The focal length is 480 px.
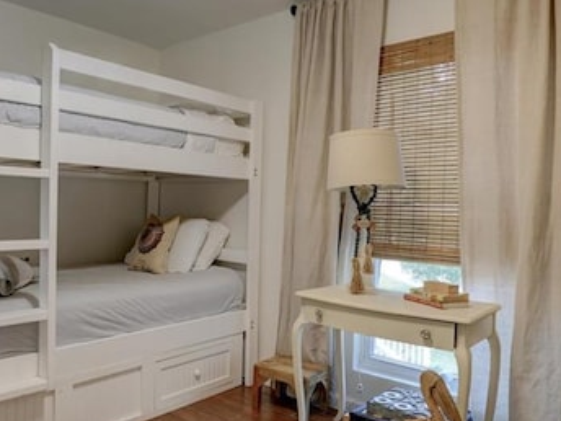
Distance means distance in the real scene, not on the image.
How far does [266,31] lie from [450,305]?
2.06 meters

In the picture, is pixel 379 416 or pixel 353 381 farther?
pixel 353 381

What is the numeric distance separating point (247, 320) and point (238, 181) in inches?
35.9

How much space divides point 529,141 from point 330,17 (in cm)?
127

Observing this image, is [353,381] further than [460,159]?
Yes

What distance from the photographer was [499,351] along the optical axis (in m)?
2.15

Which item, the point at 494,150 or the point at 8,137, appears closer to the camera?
the point at 8,137

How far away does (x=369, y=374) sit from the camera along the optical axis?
2739 mm

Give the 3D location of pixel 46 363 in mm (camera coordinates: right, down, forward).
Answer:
(-1004, 653, 1957)

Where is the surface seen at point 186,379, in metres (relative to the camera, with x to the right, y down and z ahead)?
(-0.54, 0.95, 2.66)

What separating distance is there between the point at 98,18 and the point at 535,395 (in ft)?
10.5

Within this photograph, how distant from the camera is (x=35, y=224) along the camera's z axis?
2.93 meters

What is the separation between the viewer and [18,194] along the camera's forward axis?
113 inches

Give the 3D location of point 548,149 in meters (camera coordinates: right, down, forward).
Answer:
(1.09, -0.25, 2.12)

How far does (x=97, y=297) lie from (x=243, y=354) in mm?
1147

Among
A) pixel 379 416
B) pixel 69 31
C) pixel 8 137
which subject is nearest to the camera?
pixel 8 137

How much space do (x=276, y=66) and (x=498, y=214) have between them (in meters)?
1.61

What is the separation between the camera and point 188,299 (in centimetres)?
263

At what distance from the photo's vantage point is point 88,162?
2.12m

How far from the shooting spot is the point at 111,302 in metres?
2.25

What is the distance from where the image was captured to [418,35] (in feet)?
8.44

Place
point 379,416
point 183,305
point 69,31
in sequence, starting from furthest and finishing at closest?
point 69,31 → point 183,305 → point 379,416

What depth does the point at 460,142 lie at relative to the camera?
231 cm
